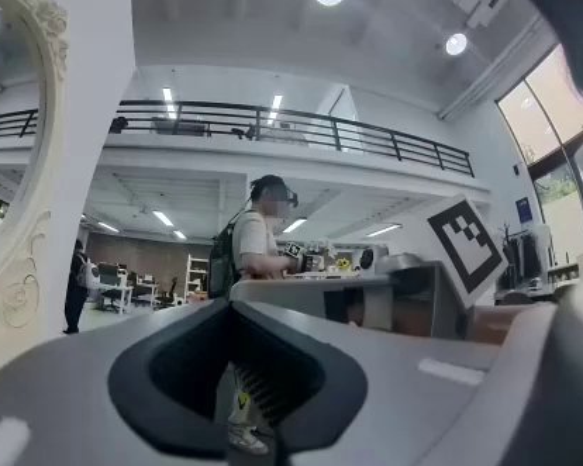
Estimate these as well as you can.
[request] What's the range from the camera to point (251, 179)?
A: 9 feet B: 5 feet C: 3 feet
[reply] A
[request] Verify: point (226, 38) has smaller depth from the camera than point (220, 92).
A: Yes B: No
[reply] A
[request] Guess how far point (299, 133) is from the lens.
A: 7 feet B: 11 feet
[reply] B
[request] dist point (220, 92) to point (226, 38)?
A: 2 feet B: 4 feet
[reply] B
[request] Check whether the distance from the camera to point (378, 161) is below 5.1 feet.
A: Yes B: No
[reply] B
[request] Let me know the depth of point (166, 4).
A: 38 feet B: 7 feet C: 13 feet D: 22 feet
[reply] B
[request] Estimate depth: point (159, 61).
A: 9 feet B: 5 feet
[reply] A
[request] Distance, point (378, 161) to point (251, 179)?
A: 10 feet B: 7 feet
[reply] B
